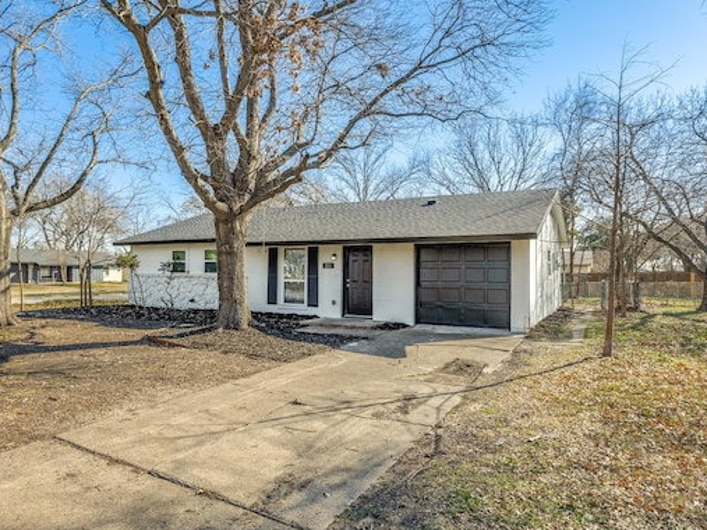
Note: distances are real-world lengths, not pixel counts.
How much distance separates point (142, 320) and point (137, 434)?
940cm

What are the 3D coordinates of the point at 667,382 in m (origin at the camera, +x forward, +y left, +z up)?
(5.96, -4.08, -1.54)

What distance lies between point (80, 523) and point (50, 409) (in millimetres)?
2659

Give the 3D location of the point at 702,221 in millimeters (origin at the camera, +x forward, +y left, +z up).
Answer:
(15705, -11870, 1490)

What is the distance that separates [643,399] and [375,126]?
18.7ft

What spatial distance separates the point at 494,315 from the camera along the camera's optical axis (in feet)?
36.3

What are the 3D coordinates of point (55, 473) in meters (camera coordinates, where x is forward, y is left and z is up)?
(3.25, 2.16, -1.51)

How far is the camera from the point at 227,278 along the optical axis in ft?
30.0

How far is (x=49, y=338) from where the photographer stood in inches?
356

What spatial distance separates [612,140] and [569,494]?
8584 millimetres

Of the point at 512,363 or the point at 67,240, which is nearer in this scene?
the point at 512,363

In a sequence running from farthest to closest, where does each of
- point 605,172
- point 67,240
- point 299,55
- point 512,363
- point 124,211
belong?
point 67,240 > point 124,211 > point 605,172 > point 512,363 > point 299,55

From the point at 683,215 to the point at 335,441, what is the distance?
18.0 m

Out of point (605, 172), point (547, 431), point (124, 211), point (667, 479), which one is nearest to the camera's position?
point (667, 479)

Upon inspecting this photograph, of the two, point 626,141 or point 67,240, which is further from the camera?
point 67,240

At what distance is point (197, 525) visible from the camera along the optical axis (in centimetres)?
261

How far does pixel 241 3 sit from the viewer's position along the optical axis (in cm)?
611

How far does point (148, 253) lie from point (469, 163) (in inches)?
838

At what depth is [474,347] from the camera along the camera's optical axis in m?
8.59

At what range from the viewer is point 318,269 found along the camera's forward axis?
525 inches

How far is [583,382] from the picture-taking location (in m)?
5.97

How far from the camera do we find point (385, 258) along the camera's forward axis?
12304 millimetres

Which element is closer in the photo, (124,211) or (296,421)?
(296,421)
